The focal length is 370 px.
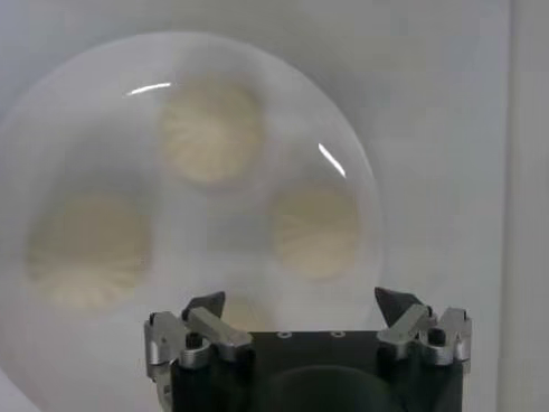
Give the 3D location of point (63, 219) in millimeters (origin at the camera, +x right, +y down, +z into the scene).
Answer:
(-153, 10, 270)

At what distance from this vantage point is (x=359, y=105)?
35.5 centimetres

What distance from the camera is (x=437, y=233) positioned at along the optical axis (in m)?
0.381

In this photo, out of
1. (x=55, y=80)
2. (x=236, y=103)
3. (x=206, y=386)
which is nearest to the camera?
(x=206, y=386)

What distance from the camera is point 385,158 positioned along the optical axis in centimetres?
36.3

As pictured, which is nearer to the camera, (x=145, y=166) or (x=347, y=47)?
(x=145, y=166)

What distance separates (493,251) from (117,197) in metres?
0.391

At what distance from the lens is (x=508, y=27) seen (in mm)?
419

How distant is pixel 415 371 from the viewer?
138 mm

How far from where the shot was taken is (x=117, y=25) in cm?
29.0

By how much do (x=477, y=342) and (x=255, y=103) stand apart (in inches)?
13.76

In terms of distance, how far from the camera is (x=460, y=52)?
0.395 meters

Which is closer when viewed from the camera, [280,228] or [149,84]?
[149,84]

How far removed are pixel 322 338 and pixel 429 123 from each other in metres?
0.302

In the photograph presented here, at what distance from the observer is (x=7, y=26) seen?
0.267 meters

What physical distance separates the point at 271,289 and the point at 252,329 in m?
0.038

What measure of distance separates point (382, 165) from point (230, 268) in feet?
0.585

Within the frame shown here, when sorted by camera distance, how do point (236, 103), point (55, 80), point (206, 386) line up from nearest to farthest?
point (206, 386)
point (55, 80)
point (236, 103)

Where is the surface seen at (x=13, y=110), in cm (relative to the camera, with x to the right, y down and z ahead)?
(-17.3, -6.3, 24.8)

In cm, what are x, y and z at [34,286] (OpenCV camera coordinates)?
(-17.1, 5.7, 26.4)

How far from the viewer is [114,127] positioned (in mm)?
279

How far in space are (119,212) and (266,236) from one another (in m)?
0.119

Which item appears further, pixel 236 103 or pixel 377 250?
pixel 377 250
